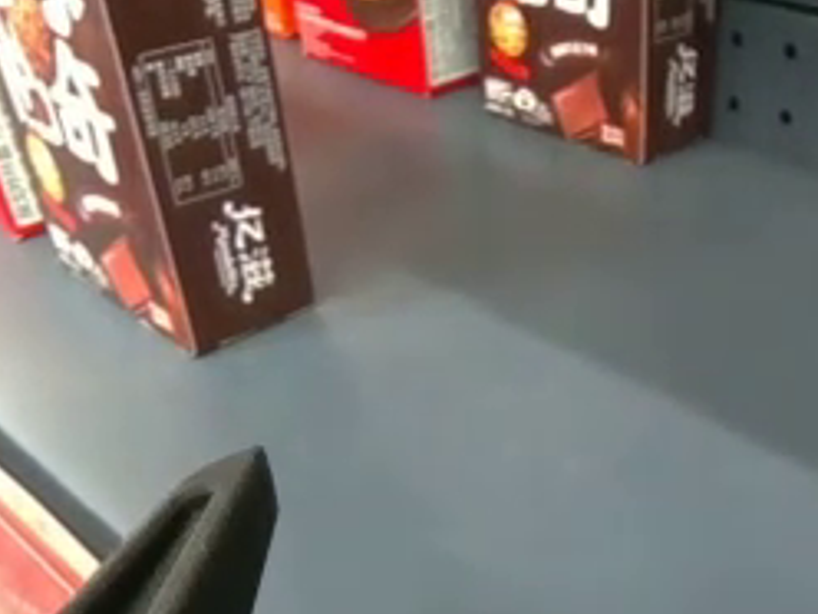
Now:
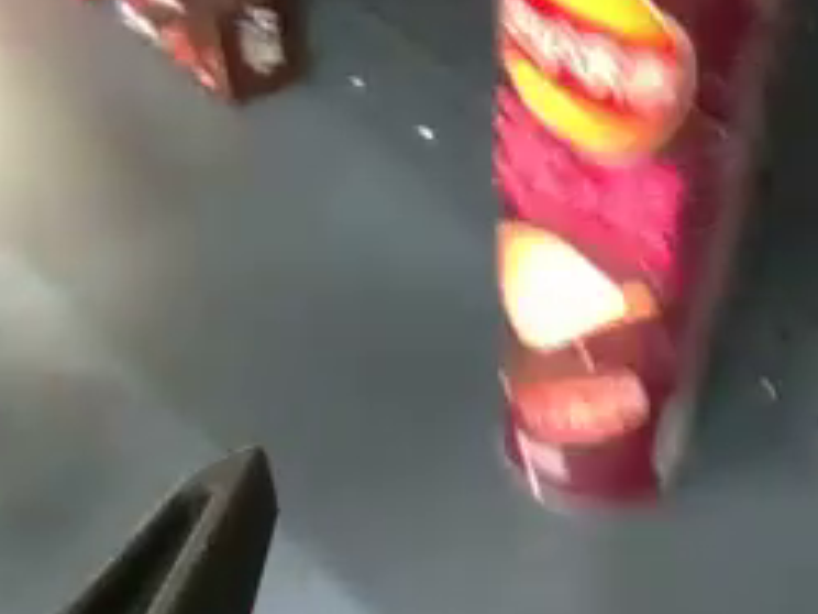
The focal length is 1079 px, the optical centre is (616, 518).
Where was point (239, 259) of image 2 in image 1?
[720, 292]
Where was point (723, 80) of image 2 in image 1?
out of view
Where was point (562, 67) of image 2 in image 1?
out of view
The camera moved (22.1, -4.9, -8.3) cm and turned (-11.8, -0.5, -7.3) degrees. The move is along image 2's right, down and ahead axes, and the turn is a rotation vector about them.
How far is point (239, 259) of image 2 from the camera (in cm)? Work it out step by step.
Same point in image 1: (720, 292)
Lens distortion: small
Corrected for the turn = (720, 292) rotated by (11.8, 0.5, 7.3) degrees = (781, 63)
Disparity in x = 781 - 239 = 542 px
Pixels from centre = 781 - 616 = 165 px
Depth = (focal length × move right - pixels from centre × move ahead) / disparity = (1079 × 22.1 - 165 × (-8.3)) / 542 = (23845.9 - (-1369.5)) / 542 = 25215.4 / 542 = 46.5 cm
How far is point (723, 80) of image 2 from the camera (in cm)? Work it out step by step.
Same point in image 1: out of view, so can't triangulate
Depth by eye ≈ 26.4 cm
